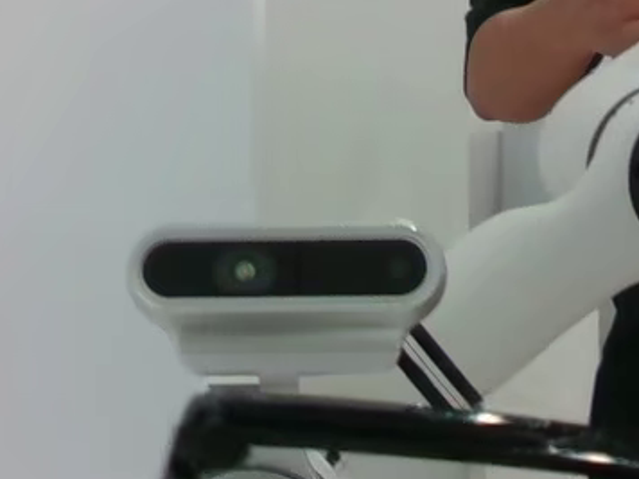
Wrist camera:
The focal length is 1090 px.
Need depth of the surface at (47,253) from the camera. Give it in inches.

Roughly 30.3 inches.

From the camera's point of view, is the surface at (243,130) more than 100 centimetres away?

No.

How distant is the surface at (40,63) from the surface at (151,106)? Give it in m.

Roughly 0.084 metres.

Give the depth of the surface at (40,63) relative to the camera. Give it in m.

Roughly 0.782 metres.

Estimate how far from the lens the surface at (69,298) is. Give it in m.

Roughly 0.768 metres.

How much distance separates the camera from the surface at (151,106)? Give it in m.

Roughly 0.785 metres.

